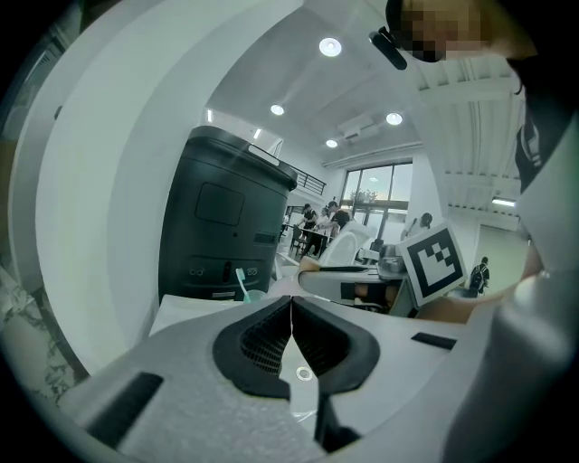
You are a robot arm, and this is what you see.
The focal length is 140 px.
Point 244,282 vs point 253,326: is the first one farther from the camera? Write 1 for yes and 0 for no.
Answer: 1
Give me the depth of point 308,123. Answer in inches. Leave out the unit.
Answer: 187.9
camera to point 245,225 distance pls
Answer in inches. Leave out the unit.
Answer: 20.7
